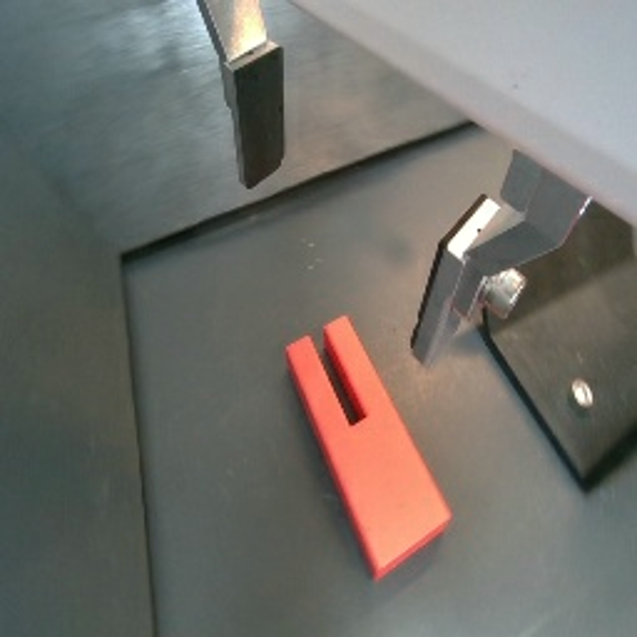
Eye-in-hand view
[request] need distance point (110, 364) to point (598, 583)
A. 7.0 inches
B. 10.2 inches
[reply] B
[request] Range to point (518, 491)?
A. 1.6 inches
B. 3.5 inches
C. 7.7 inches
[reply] C
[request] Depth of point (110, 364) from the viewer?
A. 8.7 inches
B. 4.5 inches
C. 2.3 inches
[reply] A
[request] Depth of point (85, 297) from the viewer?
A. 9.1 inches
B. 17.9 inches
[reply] A
